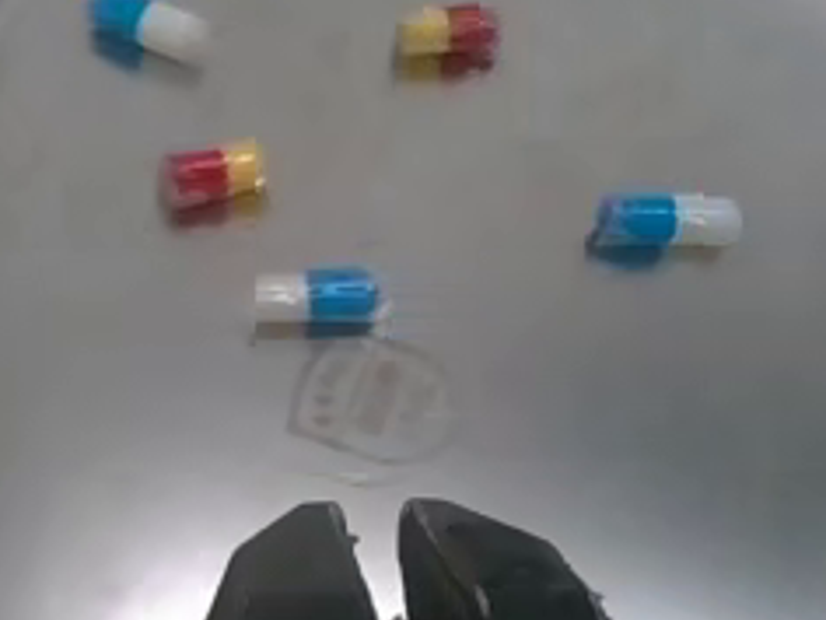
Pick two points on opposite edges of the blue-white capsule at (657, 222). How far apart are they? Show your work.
Real size ≈ 2.3 cm
Opposite edges: (596, 222), (740, 222)
Size in pixels = 740 − 596 = 144 px
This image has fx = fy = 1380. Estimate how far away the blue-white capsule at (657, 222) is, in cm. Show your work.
Distance = focal length × real size / size in pixels = 1380 × 2.3 / 144 = 22.0 cm
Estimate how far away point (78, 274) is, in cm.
20.6
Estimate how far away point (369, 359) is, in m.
0.202
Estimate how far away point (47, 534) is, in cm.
18.4
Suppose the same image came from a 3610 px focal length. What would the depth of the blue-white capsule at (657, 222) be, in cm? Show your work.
Distance = focal length × real size / size in pixels = 3610 × 2.3 / 144 = 57.7 cm
